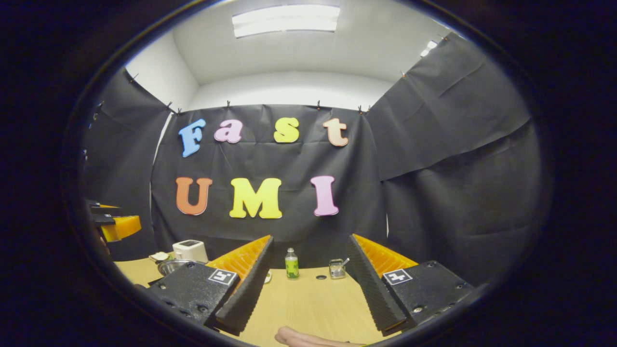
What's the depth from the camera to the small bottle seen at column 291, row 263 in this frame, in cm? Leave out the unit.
61.8
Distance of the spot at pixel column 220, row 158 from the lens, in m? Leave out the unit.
0.983
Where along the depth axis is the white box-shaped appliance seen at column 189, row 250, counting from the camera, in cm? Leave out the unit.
50.8
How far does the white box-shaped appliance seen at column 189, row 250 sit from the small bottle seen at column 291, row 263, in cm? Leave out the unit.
52.5
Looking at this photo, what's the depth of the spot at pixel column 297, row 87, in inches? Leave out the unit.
68.4
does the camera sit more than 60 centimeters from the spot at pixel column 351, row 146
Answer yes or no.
Yes
